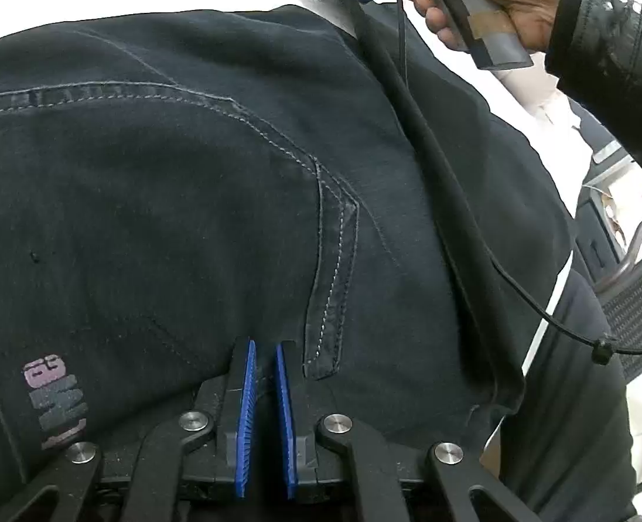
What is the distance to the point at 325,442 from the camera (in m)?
0.08

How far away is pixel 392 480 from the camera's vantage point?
0.06 m

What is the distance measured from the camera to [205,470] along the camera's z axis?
0.215 feet

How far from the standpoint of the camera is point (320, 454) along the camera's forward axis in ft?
0.24

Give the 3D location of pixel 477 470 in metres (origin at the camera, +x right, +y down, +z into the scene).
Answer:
(0.037, 0.046, 0.067)

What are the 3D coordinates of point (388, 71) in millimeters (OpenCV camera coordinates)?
(43, -111, 192)

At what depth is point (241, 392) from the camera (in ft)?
0.30

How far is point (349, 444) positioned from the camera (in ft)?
0.24

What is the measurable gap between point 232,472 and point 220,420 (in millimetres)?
16

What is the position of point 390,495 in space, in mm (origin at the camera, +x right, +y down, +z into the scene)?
(15, 44, 58)

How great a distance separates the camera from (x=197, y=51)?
13.7 centimetres

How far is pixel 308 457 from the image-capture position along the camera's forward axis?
73mm

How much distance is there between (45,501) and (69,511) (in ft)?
0.04

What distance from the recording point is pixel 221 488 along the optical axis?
0.06 meters
